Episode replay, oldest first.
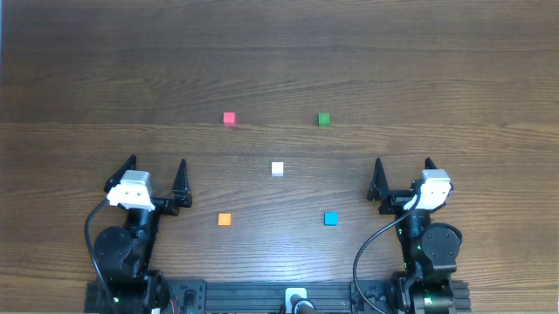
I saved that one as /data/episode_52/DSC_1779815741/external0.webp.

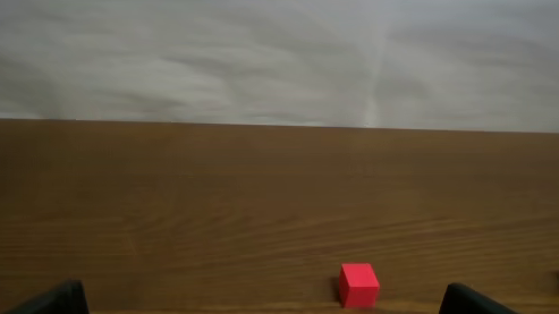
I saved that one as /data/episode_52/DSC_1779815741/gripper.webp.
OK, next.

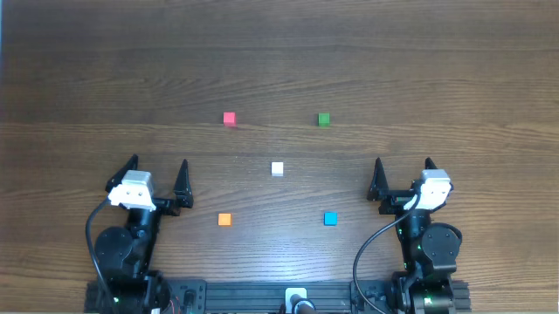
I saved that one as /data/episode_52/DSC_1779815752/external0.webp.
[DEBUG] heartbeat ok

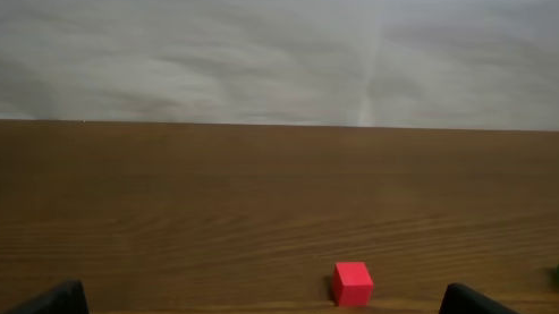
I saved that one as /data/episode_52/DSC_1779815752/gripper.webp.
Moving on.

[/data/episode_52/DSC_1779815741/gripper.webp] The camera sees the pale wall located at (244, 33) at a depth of fifty-eight centimetres.
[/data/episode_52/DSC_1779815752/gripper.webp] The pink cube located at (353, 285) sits thirty-one centimetres from the camera.
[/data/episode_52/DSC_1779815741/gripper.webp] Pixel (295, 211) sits forty-three centimetres from the camera.
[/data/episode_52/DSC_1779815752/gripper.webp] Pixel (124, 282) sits thirty-two centimetres from the camera.
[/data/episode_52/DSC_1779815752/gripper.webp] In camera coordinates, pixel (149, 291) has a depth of thirty-one centimetres.
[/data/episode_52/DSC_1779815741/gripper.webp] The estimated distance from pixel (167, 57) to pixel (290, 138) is twenty-four centimetres.
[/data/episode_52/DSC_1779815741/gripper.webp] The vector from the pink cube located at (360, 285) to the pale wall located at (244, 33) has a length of forty-three centimetres.
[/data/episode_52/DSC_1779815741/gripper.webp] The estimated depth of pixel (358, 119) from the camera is sixty-eight centimetres.
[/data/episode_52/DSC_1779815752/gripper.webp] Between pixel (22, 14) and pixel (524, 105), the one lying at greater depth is pixel (524, 105).
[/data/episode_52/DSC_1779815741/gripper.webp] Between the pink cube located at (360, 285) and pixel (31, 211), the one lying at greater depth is pixel (31, 211).
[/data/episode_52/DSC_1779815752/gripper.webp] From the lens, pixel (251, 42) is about fifty-nine centimetres away.
